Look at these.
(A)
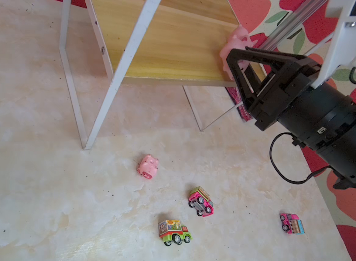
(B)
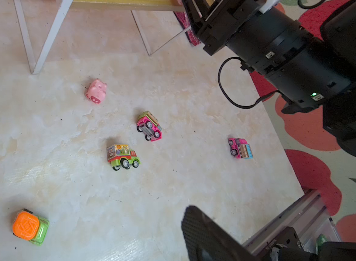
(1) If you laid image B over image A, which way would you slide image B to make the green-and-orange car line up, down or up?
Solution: Down.
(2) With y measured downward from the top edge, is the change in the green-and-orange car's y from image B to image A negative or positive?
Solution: Positive.
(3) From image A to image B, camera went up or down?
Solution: Down.
